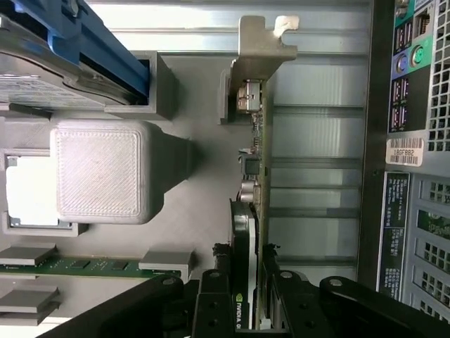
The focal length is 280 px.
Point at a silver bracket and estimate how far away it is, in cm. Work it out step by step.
Position in the image: (263, 52)
Edge pixels: (238, 54), (296, 57)
Size in the image = sqrt((296 - 238)^2 + (57 - 54)^2) = 58 px
Real size ≈ 1.9 cm
Depth = focal length * real size / size in the image = 280 * 1.9 / 58 = 9.2 cm
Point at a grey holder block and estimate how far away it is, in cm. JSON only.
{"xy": [153, 260], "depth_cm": 20.0}
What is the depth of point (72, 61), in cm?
9.2
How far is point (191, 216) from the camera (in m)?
0.22
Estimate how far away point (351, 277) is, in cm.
22.1
